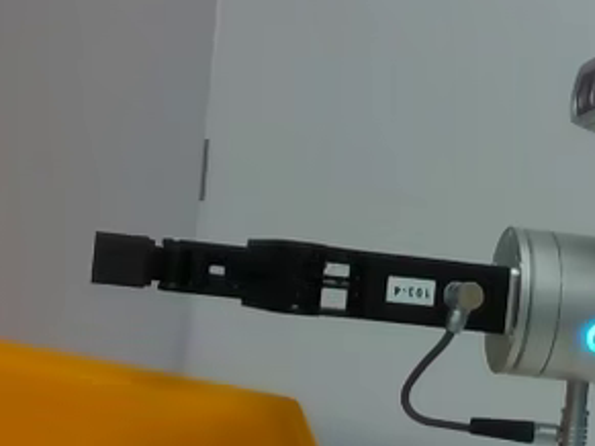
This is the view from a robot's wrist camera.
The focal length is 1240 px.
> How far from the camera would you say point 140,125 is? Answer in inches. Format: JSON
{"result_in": 31.8}
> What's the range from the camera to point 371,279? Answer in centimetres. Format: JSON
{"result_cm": 48.5}
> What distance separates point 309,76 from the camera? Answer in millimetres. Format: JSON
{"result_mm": 867}
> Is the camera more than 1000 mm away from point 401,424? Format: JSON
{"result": false}
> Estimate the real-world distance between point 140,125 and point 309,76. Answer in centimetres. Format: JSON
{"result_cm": 12.9}
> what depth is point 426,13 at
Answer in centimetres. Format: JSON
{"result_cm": 83.5}
